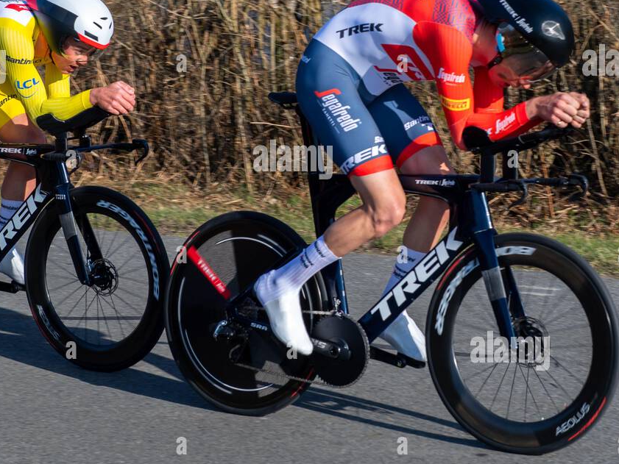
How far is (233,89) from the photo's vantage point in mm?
8963

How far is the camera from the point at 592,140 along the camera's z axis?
8.05m

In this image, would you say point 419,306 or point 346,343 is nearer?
point 346,343

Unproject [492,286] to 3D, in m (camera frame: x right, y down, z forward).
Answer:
(0.70, 0.21, 4.17)

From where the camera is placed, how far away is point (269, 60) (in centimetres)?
889

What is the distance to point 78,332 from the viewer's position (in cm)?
529

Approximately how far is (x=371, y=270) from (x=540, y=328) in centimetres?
275

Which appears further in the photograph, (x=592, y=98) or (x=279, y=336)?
(x=592, y=98)

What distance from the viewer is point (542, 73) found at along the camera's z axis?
4097 mm

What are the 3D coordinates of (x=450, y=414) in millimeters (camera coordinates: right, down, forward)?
(592, 769, 4586)

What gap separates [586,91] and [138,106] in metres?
3.84

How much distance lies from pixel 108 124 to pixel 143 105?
1.20 ft

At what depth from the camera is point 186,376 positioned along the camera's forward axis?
4.82 meters

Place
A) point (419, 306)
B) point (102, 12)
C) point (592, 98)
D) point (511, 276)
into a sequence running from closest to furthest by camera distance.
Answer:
point (511, 276)
point (102, 12)
point (419, 306)
point (592, 98)

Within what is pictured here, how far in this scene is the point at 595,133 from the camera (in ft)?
26.9

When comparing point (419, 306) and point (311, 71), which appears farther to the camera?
point (419, 306)

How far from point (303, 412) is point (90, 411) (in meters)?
0.93

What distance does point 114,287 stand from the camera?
5.10 meters

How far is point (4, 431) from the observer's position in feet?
14.7

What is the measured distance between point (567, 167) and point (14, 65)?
4.75 metres

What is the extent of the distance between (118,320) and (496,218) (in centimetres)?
370

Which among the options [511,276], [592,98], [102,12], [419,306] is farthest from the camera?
[592,98]

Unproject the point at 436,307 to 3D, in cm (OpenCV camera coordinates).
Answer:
(50, 30, 429)
